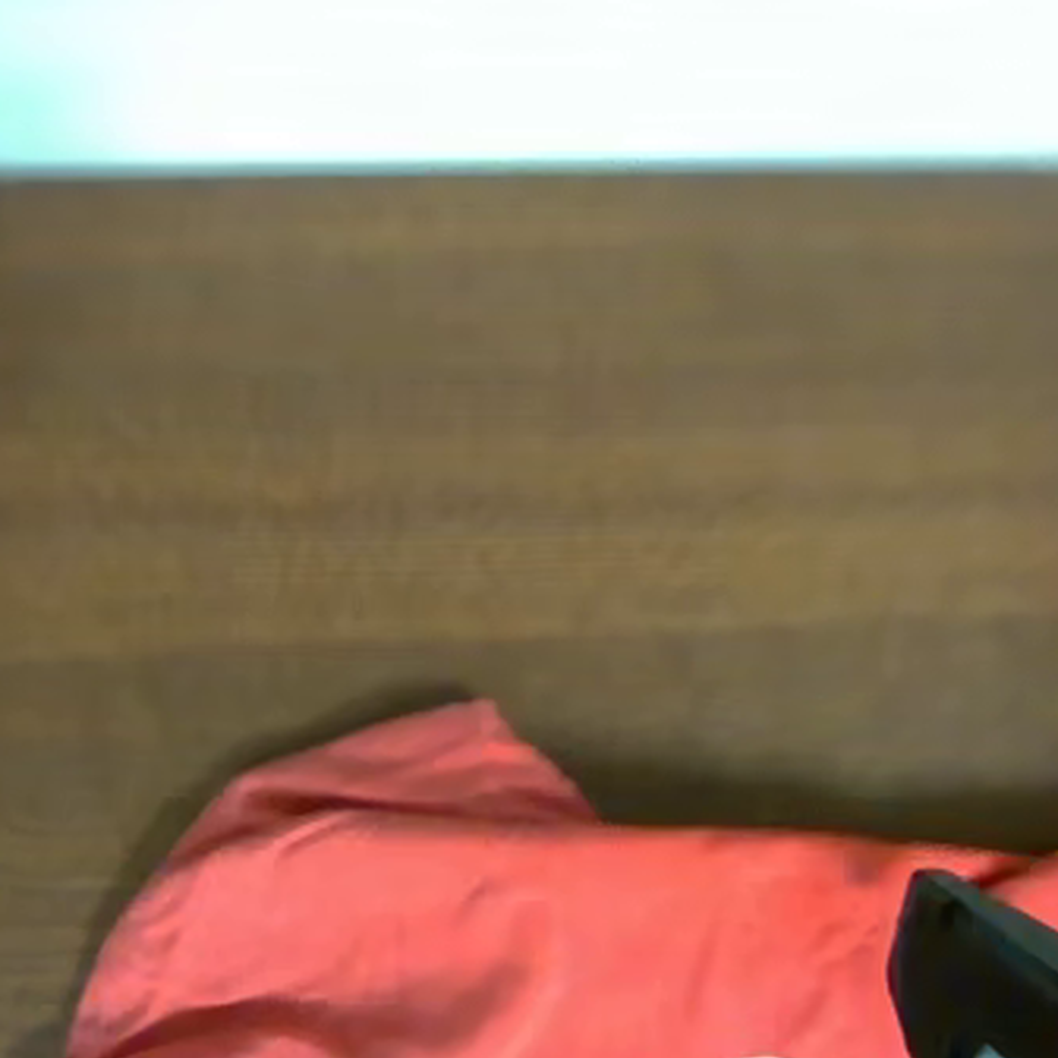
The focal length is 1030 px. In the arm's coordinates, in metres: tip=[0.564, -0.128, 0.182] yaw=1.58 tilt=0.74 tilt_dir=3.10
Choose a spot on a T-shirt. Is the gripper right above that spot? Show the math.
T-shirt: at (414, 955)
Going straight down, the gripper lands at: (392, 889)
Offset right in the image: about 0.006 m
Offset up in the image: about -0.016 m
Image right, in the arm's axes = (cos(yaw), sin(yaw)) = (cos(1.58), sin(1.58)) = (-0.009, 1.000)
Image up, in the arm's axes = (-sin(yaw), cos(yaw)) = (-1.000, -0.009)
Move = offset right * image right + offset up * image up = 0.006 * (-0.009, 1.000) + (-0.016) * (-1.000, -0.009) = (0.016, 0.006) m
Target = tip + move = (0.564, -0.128) + (0.016, 0.006) = (0.580, -0.122) m
Distance to move = sqrt(0.016^2 + 0.006^2) = 0.017 m
Lined up (within 0.02 m)? 0.017 < 0.02, so yes
